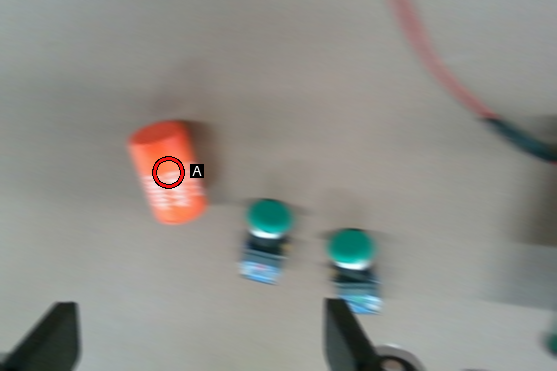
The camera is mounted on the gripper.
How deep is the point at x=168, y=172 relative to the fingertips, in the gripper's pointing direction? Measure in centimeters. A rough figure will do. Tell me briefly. 18 cm or so.
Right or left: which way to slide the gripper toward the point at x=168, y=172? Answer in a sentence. The answer is left.
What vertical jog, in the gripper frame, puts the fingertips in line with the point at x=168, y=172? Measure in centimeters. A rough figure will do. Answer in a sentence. Move 3 cm up.
